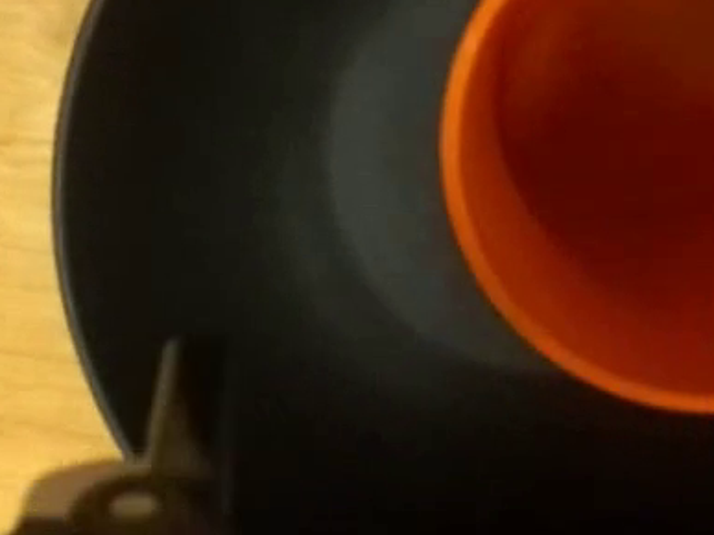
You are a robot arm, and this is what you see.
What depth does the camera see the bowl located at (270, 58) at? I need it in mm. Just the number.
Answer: 265
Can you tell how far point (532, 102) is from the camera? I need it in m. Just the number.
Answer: 0.268
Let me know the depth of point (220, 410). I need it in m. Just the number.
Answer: 0.142
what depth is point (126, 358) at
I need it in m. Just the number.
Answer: 0.229
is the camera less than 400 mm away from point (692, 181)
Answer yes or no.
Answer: yes
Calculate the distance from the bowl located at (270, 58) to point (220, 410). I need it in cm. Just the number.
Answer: 13.5
